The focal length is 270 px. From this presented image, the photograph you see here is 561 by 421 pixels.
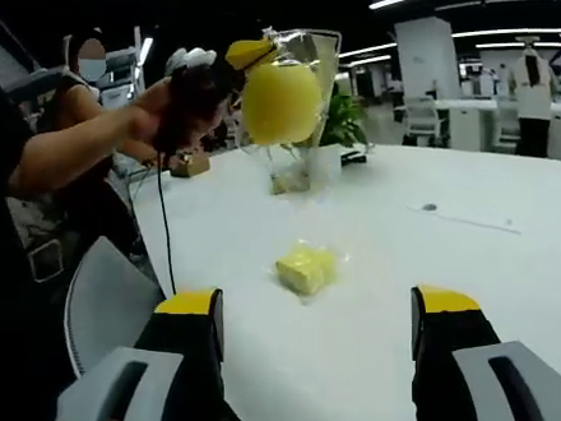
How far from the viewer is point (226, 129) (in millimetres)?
5500

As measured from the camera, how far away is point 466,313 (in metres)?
0.078

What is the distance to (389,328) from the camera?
328 millimetres

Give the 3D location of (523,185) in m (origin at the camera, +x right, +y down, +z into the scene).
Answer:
(0.691, -0.044, 0.540)

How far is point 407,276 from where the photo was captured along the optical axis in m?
0.414

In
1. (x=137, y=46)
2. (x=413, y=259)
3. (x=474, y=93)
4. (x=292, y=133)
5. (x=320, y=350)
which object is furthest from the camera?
(x=474, y=93)

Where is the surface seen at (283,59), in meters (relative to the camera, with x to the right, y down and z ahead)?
(0.000, -0.136, 0.217)

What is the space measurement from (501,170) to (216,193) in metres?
1.077

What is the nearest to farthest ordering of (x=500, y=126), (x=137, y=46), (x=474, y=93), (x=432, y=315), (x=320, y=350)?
(x=432, y=315) < (x=320, y=350) < (x=137, y=46) < (x=500, y=126) < (x=474, y=93)

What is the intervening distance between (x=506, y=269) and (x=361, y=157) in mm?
812

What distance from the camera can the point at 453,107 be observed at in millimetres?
2480

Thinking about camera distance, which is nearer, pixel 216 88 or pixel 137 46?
pixel 216 88

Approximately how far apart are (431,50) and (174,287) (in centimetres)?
588.7

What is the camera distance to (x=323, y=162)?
90.2cm

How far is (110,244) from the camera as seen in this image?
1.493 ft

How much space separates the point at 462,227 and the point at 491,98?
204.07 inches

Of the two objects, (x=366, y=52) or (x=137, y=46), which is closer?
(x=137, y=46)

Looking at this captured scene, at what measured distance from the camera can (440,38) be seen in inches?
154.37

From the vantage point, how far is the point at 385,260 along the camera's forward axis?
0.468m

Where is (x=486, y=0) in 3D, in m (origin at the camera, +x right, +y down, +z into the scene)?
(3.586, -3.650, 2.594)

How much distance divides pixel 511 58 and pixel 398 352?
663.7 cm

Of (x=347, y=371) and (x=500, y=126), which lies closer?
(x=347, y=371)

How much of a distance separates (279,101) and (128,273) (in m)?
0.447
